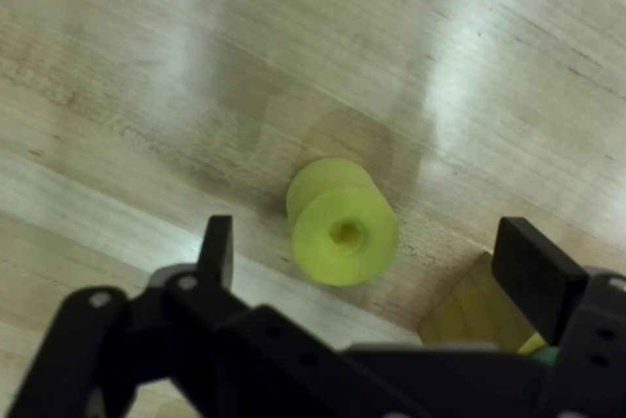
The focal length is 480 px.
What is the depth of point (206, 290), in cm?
11.1
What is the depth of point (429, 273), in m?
0.215
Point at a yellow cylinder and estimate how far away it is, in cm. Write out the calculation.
Pixel: (342, 217)
Edges: (290, 228), (394, 213)
Apparent span = sqrt((394 - 290)^2 + (228 - 213)^2) = 105 px
Real span: about 3.5 cm
Distance from the camera = focal length * real span / apparent span = 480 * 3.5 / 105 = 16.0 cm
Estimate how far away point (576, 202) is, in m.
0.206
